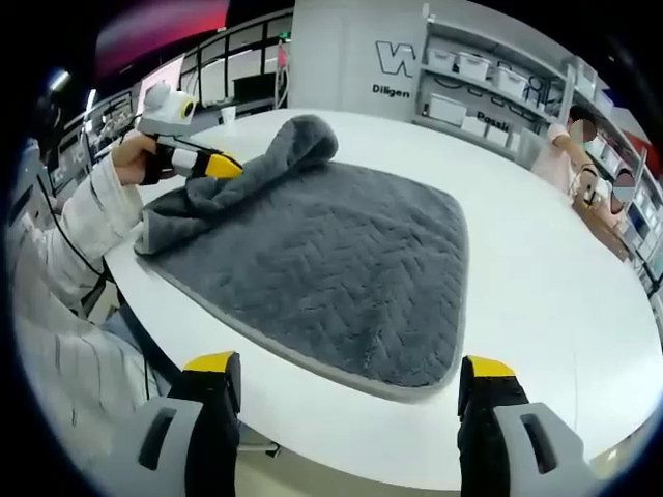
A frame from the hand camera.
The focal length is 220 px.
the point at (443, 353) vs the point at (414, 430) nearer: the point at (414, 430)
the point at (221, 93) vs the dark grey towel at (341, 258) nearer: the dark grey towel at (341, 258)
the point at (384, 112) vs the point at (240, 292) nearer: the point at (240, 292)
sensor-to-point at (437, 367) distance: 13.3 centimeters
